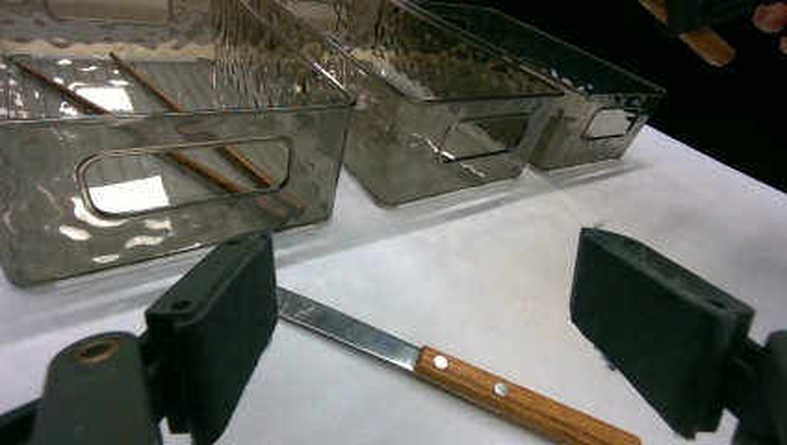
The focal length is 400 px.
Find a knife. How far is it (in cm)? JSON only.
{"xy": [561, 423], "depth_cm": 16.2}
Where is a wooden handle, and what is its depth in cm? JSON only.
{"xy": [520, 405], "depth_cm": 16.4}
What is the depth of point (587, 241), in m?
0.091
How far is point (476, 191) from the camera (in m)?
0.311
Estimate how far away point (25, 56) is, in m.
0.315
